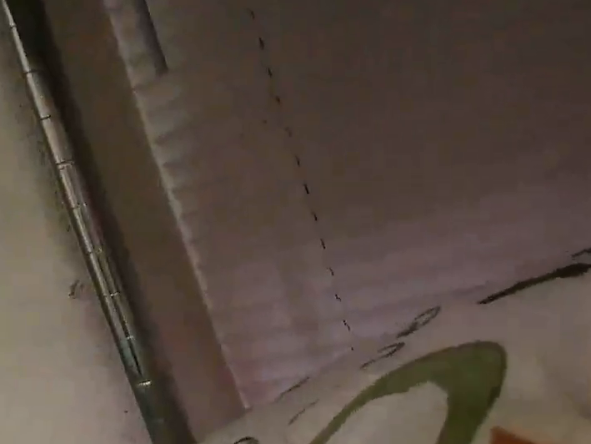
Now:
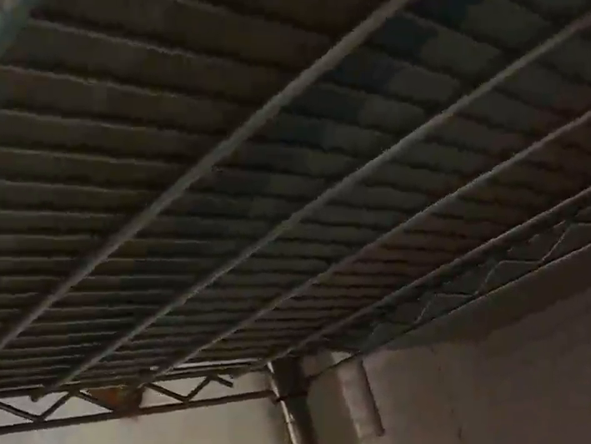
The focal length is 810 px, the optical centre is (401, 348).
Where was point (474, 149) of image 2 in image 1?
out of view
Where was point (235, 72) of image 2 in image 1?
out of view
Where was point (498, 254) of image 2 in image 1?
out of view
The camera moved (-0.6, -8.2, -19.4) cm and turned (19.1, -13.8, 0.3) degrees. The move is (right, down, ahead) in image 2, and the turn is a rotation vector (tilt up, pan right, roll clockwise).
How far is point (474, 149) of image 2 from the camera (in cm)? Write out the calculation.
Match in image 1: out of view, so can't triangulate
Depth ≈ 36.0 cm
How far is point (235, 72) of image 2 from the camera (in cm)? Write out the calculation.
Match in image 1: out of view, so can't triangulate
Depth ≈ 23.9 cm
